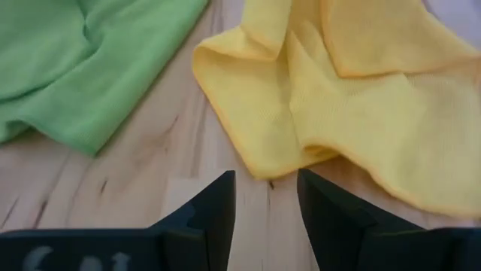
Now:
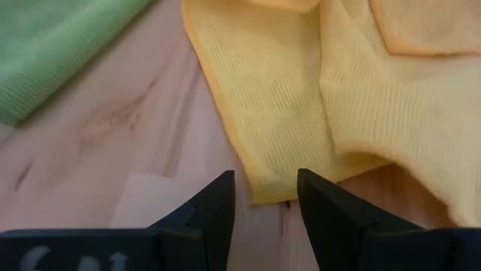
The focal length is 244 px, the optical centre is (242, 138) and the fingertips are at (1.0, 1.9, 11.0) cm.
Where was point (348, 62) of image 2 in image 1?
[307, 88]
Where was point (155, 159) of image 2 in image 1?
[183, 168]
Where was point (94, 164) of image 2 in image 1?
[145, 176]
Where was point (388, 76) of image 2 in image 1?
[337, 93]
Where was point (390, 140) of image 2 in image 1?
[336, 140]
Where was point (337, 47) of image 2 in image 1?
[300, 79]
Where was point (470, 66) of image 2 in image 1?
[395, 81]
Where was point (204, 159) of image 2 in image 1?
[216, 163]
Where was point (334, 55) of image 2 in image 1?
[298, 85]
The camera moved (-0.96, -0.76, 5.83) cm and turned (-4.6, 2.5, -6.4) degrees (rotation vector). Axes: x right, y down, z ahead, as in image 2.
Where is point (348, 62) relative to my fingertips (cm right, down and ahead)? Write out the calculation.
In image 1: (307, 88)
Lens distortion: small
Without the rotation = (307, 88) rotated by (4.6, -2.5, 6.4) degrees = (303, 75)
Parallax in x = 303 − 348 = -45 px
Pixels from centre = 303 − 242 = 61 px
Depth = (focal length × move right − pixels from centre × move ahead) ÷ parallax = (244 × (-0.96) − 61 × 5.83) ÷ (-45) = (-234.24 − 355.63) ÷ (-45) = -589.87 ÷ (-45) = 13.1 cm
Right of the camera = (x − centre x) × depth ÷ focal length = (348 − 242) × 13.1 ÷ 244 = 5.7 cm
Down from the camera = (y − centre y) × depth ÷ focal length = (62 − 138) × 13.1 ÷ 244 = -4.1 cm
From the fingertips = (right, down, depth) − fingertips = (5.7, -4.1, 13.1) − (1.0, 1.9, 11.0) = (4.7, -6.0, 2.1) cm
Between the fingers? no
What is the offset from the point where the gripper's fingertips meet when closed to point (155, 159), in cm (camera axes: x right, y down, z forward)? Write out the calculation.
In image 1: (183, 168)
Lens distortion: small
Without the rotation = (183, 168) rotated by (4.6, -2.5, 6.4) degrees = (170, 141)
Parallax in y = 141 − 159 = -18 px
Pixels from centre = 141 − 138 = 3 px
Depth = (focal length × move down − pixels from centre × move ahead) ÷ parallax = (244 × (-0.76) − 3 × 5.83) ÷ (-18) = (-185.44 − 17.49) ÷ (-18) = -202.93 ÷ (-18) = 11.3 cm
Right of the camera = (x − centre x) × depth ÷ focal length = (155 − 242) × 11.3 ÷ 244 = -4.0 cm
Down from the camera = (y − centre y) × depth ÷ focal length = (159 − 138) × 11.3 ÷ 244 = 1.0 cm
From the fingertips = (right, down, depth) − fingertips = (-4.0, 1.0, 11.3) − (1.0, 1.9, 11.0) = (-5.0, -0.9, 0.3) cm
Between the fingers? no
